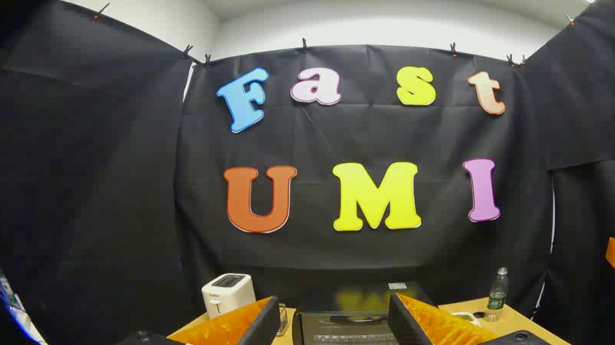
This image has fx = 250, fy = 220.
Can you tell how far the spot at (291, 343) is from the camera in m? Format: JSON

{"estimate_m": 0.504}

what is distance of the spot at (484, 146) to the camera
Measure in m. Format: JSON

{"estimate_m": 0.809}

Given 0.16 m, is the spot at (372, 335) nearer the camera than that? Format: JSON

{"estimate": false}

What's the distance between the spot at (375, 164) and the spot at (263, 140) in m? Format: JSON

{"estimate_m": 0.455}

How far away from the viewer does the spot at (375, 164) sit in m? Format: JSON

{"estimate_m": 0.897}

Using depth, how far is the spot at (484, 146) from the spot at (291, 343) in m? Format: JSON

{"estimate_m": 1.068}

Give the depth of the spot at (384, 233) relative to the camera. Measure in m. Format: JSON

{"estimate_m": 0.800}

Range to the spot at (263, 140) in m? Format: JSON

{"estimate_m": 0.978}

